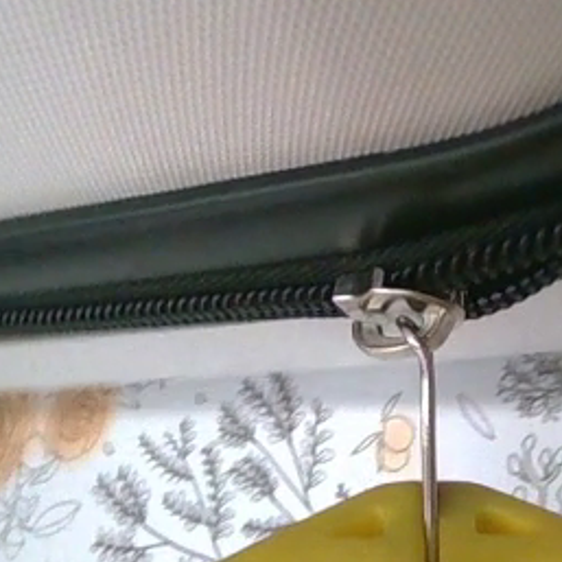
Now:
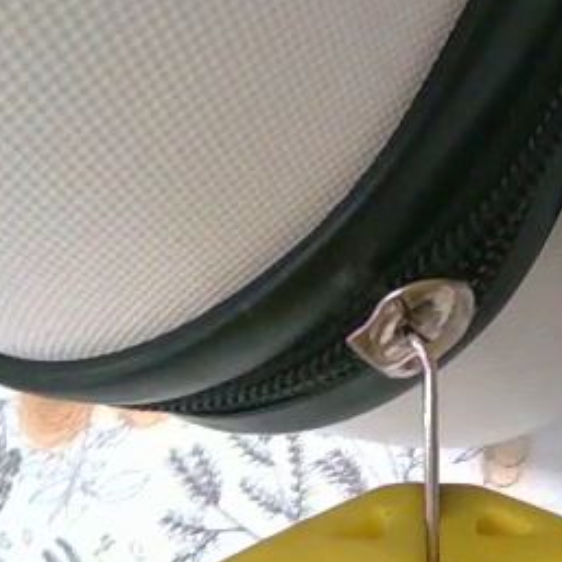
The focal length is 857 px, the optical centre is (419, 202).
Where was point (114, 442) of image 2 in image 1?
[45, 478]
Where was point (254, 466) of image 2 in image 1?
[174, 482]
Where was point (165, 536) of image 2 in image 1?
[97, 560]
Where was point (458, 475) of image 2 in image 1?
[357, 465]
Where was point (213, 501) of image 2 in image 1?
[140, 520]
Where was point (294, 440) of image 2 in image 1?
[209, 453]
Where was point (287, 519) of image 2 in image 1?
[208, 528]
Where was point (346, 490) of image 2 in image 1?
[258, 494]
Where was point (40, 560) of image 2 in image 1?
out of view
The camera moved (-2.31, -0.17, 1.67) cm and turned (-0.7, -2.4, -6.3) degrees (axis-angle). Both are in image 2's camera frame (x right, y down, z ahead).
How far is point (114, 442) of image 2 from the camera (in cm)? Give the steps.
Same point in image 1: (45, 478)
Lens distortion: small
Without the rotation = (45, 478) rotated by (0.7, 2.4, 6.3) degrees = (62, 422)
Parallax in x = 62 - 114 = -52 px
Pixels from centre = 62 - 419 = -357 px
Depth = (focal length · move right - pixels from centre · move ahead) / parallax = (857 · (-2.31) - (-357) · 1.67) / (-52) = (-1979.67 - (-596.19)) / (-52) = -1383.48 / (-52) = 26.6 cm
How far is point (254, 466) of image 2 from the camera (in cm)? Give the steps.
Same point in image 1: (174, 482)
Lens distortion: small
Without the rotation = (174, 482) rotated by (0.7, 2.4, 6.3) degrees = (185, 441)
Parallax in x = 185 - 254 = -69 px
Pixels from centre = 185 - 419 = -234 px
Depth = (focal length · move right - pixels from centre · move ahead) / parallax = (857 · (-2.31) - (-234) · 1.67) / (-69) = (-1979.67 - (-390.78)) / (-69) = -1588.89 / (-69) = 23.0 cm
